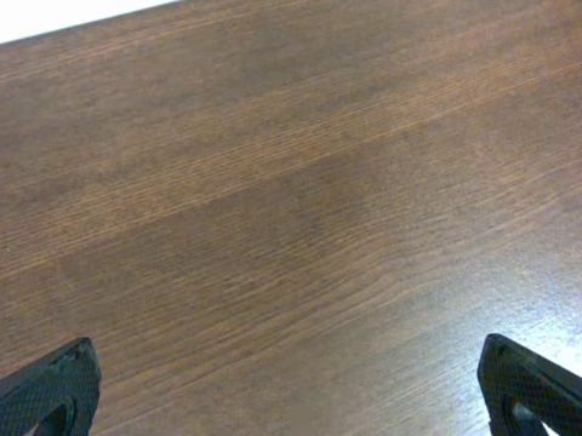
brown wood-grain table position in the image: (303, 206)
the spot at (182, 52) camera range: 0.278 m.
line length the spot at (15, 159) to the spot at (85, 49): 0.088 m.
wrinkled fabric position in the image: Not in the image.
